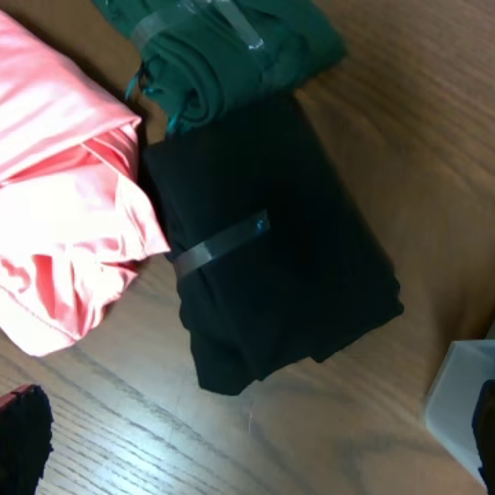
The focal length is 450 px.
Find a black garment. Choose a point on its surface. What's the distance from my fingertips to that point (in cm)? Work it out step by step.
Where the fingertips would meet: pixel (249, 406), depth ≈ 9.5 cm
Black garment: pixel (285, 300), depth ≈ 27.5 cm
Forward = object depth − fingertip depth = 27.5 − 9.5 = 18.0 cm
Right of the fingertips ≈ 2.0 cm
Down from the fingertips ≈ -0.2 cm
Distance = √(forward² + right² + down²) = √(18.0² + 2.0² + (-0.2)²) = 18.1 cm
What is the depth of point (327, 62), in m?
0.328
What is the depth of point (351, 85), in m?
0.346
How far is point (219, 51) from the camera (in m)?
0.292
